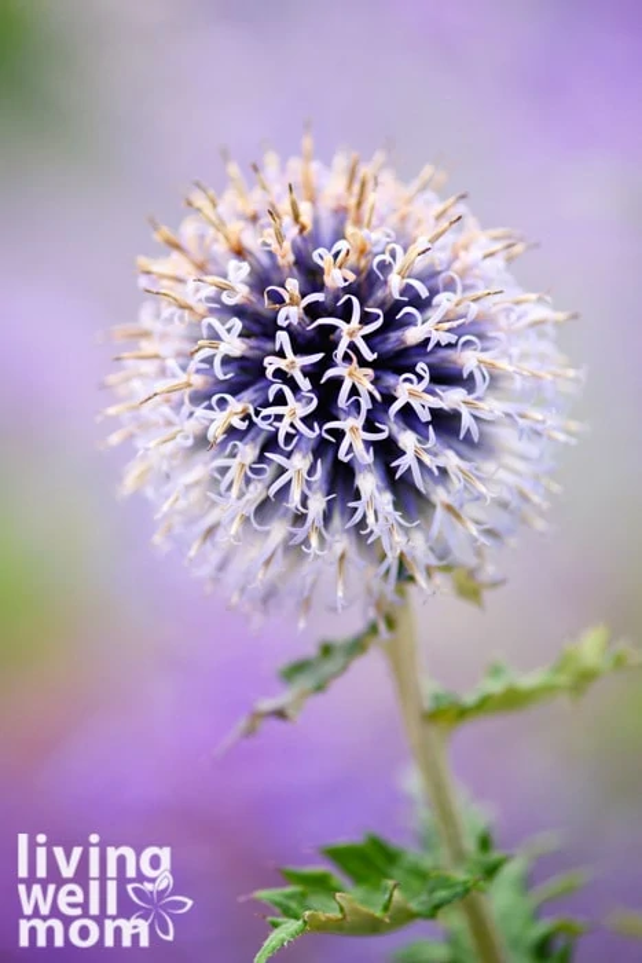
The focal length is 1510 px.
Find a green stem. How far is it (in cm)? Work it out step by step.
Position in the image: (436, 776)
Edge pixels: (395, 611), (488, 960)
Span in pixels = sqrt((488 - 395)^2 + (960 - 611)^2) = 361 px
Real span: about 3.3 cm
Distance from the camera = focal length * real span / span in pixels = 1510 * 3.3 / 361 = 13.8 cm
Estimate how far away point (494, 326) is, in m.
0.135
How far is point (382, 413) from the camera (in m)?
0.130
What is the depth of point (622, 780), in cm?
20.7
